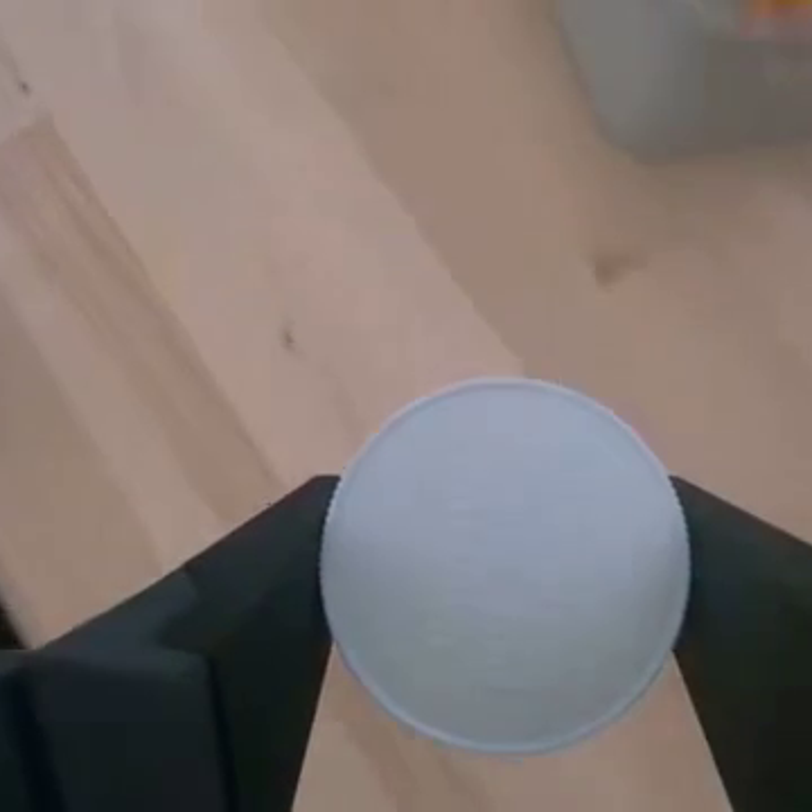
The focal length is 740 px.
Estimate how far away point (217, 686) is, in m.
0.063
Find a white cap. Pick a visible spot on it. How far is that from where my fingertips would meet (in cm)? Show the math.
Where the fingertips would meet: pixel (485, 534), depth ≈ 10.9 cm
White cap: pixel (508, 553), depth ≈ 9.0 cm
Ahead = object depth - fingertip depth = 9.0 - 10.9 = -1.9 cm
Right of the fingertips ≈ 0.1 cm
Down from the fingertips ≈ -0.1 cm
Distance = √(ahead² + right² + down²) = √((-1.9)² + 0.1² + (-0.1)²) = 1.9 cm
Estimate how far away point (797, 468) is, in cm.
28.2
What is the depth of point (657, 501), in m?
0.091
